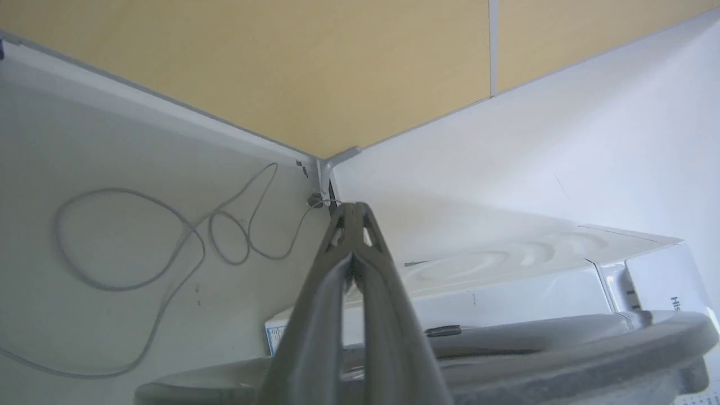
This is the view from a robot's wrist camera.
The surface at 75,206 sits 48.6 cm from the camera.
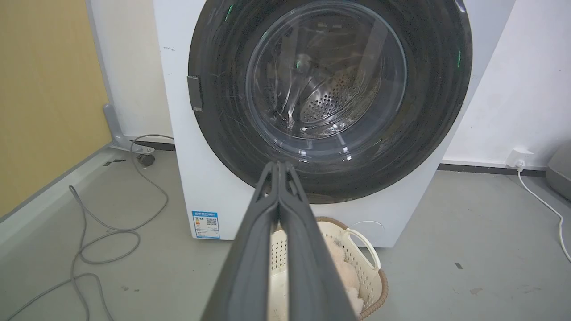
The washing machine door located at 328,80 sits 46.0 cm from the camera.
